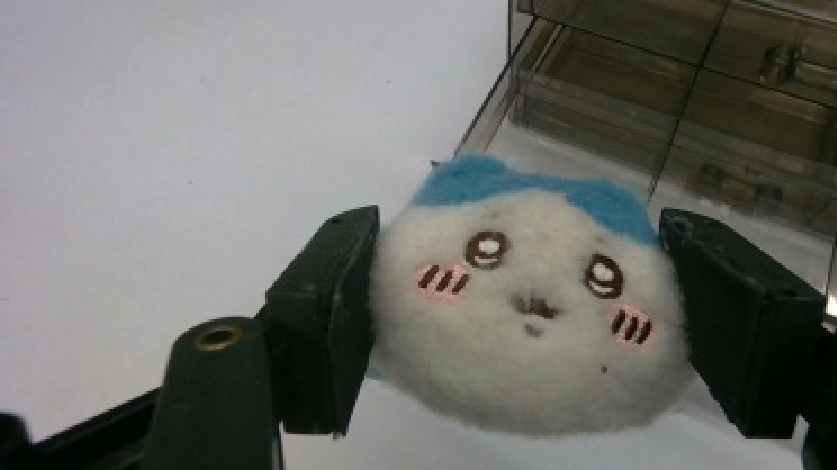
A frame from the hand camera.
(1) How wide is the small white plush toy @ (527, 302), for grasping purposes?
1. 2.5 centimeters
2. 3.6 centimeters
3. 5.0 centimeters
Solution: 3
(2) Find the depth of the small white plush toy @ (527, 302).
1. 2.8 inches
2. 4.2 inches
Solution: 1
